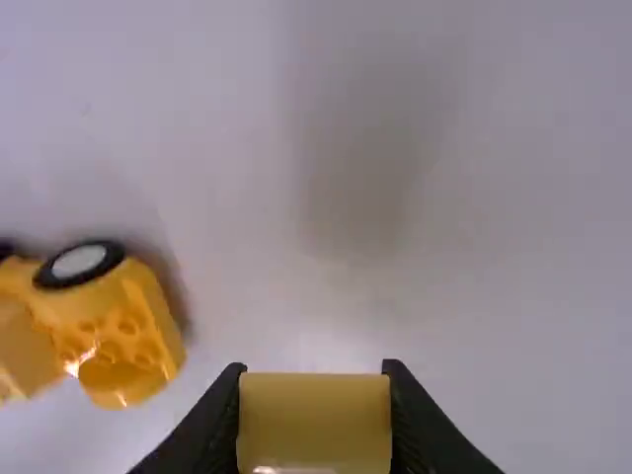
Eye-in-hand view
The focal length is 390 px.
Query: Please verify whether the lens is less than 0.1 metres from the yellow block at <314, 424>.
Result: yes
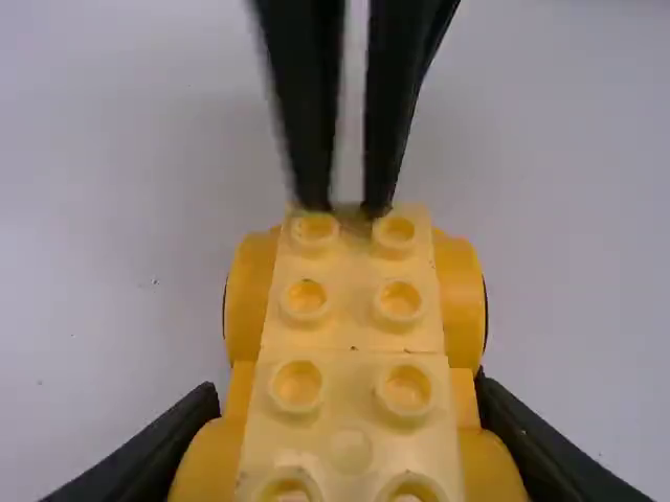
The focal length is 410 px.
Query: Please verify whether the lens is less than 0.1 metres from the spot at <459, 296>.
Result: yes
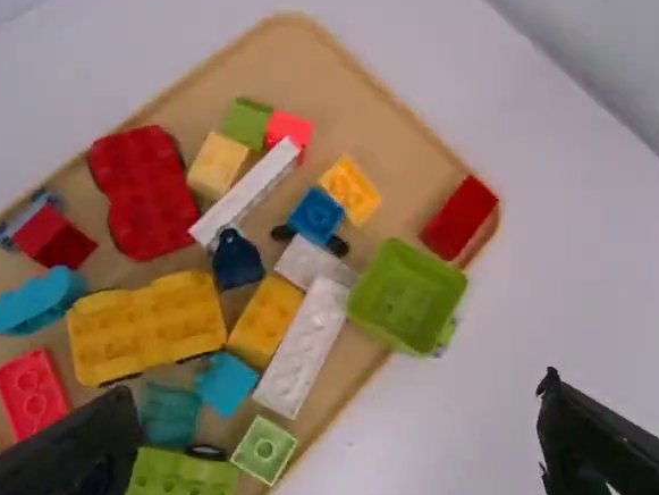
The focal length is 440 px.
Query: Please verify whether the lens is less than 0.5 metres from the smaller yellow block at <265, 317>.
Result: yes
